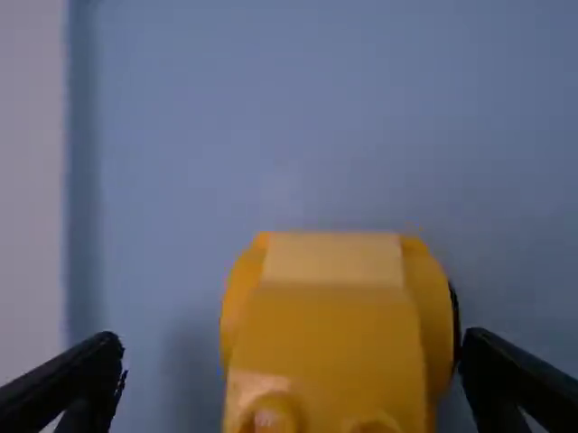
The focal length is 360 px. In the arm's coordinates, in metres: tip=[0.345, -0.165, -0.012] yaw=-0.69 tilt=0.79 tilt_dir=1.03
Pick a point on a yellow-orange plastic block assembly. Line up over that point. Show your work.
Yellow-orange plastic block assembly: pixel (364, 367)
Spot straight below the gripper: (292, 350)
Gap right in the image: about 0.018 m
Gap up in the image: about -0.002 m
Image right, in the arm's axes = (cos(yaw), sin(yaw)) = (cos(-0.69), sin(-0.69)) = (0.771, -0.637)
Image up, in the arm's axes = (-sin(yaw), cos(yaw)) = (0.637, 0.771)
Move = gap right * image right + gap up * image up = 0.018 * (0.771, -0.637) + (-0.002) * (0.637, 0.771) = (0.013, -0.013) m
Target = tip + move = (0.345, -0.165) + (0.013, -0.013) = (0.358, -0.178) m
Length of the move = sqrt(0.013^2 + (-0.013)^2) = 0.018 m
Already lined up (within 0.02 m)? 0.018 < 0.02, so yes
